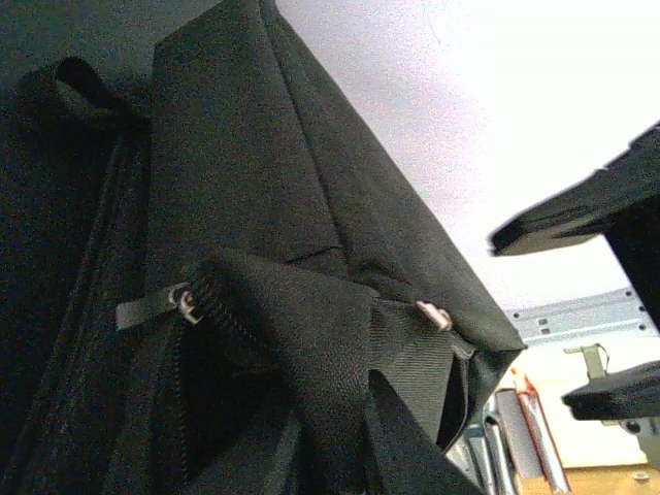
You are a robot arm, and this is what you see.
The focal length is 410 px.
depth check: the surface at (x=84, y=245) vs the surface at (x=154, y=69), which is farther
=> surface at (x=154, y=69)
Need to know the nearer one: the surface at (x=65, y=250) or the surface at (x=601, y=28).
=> surface at (x=65, y=250)
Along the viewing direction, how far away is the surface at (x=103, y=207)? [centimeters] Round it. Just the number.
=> 24
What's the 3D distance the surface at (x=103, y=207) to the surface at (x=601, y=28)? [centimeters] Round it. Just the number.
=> 68
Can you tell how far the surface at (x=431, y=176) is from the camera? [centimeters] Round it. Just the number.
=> 71
